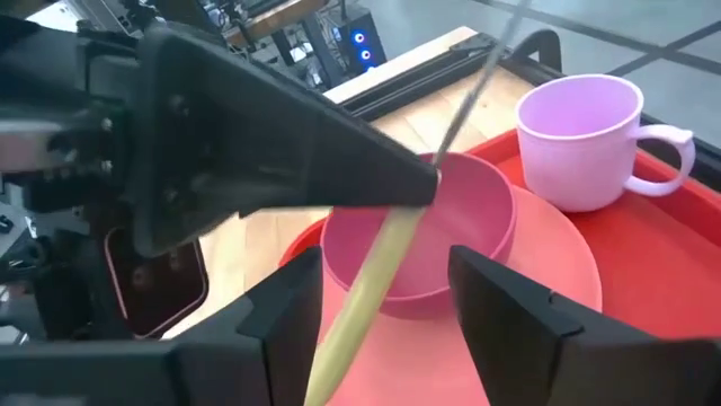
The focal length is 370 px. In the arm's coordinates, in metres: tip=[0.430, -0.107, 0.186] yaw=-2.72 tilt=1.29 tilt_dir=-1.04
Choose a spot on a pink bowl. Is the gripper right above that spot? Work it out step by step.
Pink bowl: at (473, 209)
Spot straight below the gripper: below the image
Gap right in the image ≈ 0.038 m
Gap up in the image ≈ 0.161 m
Image right, in the arm's axes = (cos(yaw), sin(yaw)) = (cos(-2.72), sin(-2.72)) = (-0.912, -0.409)
Image up, in the arm's axes = (-sin(yaw), cos(yaw)) = (0.409, -0.912)
Move = gap right · image right + gap up · image up = 0.038 · (-0.912, -0.409) + 0.161 · (0.409, -0.912) = (0.031, -0.162) m
Target = tip + move = (0.430, -0.107) + (0.031, -0.162) = (0.461, -0.269) m
Distance to move = √(0.031² + (-0.162)²) = 0.165 m
Lined up (within 0.02 m)? 0.165 ≥ 0.02, so no
